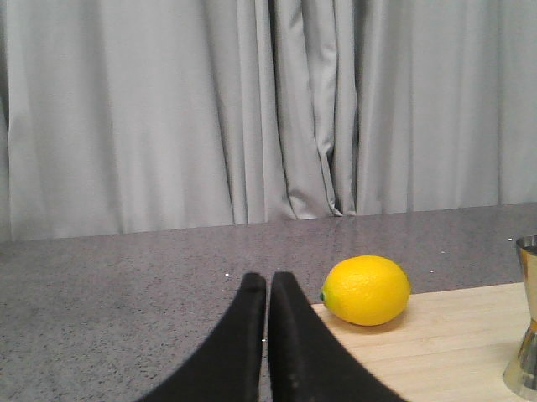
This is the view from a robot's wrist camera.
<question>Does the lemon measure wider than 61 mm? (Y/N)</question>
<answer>Y</answer>
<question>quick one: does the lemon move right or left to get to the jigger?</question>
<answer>right</answer>
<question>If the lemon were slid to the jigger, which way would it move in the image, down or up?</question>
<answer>down</answer>
